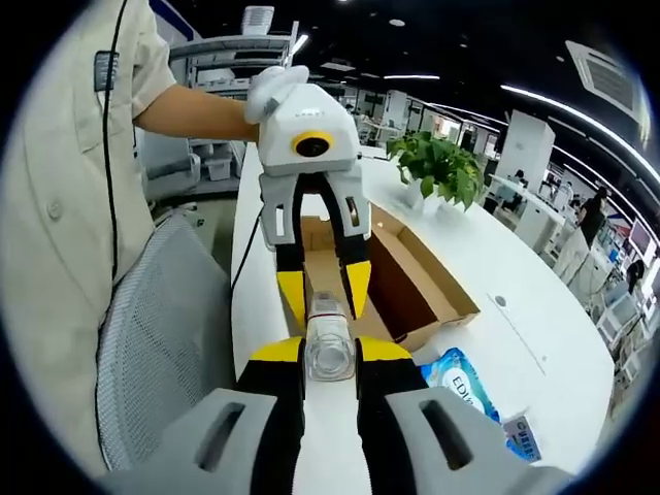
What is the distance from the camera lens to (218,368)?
0.808 feet

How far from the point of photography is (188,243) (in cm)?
28.8

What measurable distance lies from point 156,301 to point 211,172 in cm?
241.1

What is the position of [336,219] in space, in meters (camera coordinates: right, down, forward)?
(0.005, -0.021, 0.181)

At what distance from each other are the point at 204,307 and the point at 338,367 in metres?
0.272

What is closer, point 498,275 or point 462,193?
point 498,275

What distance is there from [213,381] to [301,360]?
0.244 metres

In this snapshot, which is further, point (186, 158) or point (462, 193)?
point (186, 158)

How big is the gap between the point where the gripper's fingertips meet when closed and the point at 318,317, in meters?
0.022

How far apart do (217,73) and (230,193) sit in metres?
2.149

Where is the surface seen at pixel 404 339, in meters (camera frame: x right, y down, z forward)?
(0.090, 0.118, 0.238)

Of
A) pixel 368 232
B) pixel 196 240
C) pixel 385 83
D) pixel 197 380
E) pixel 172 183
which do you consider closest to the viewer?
pixel 368 232

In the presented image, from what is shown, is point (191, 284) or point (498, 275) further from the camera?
point (498, 275)

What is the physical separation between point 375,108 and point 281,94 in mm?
7143

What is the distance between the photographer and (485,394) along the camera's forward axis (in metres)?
0.203

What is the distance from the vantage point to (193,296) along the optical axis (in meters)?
0.267

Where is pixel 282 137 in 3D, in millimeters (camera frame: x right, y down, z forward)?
(-31, -67, 124)

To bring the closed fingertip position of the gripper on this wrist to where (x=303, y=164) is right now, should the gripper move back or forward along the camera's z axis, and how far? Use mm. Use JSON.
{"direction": "forward", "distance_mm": 26}

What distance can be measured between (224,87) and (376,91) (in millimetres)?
5313

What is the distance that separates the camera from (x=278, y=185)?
0.558 ft

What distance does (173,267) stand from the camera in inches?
9.51

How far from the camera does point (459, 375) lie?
0.772 feet

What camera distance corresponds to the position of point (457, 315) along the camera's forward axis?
36.2 centimetres

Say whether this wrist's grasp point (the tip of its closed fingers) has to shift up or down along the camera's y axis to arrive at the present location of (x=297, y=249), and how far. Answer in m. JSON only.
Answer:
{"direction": "up", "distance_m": 0.051}

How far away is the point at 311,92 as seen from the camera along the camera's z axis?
120mm

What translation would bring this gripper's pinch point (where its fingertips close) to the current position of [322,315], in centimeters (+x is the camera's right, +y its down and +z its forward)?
(-1.7, -1.0, 0.4)

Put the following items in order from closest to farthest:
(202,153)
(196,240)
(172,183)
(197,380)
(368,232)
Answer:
(368,232) → (197,380) → (196,240) → (172,183) → (202,153)
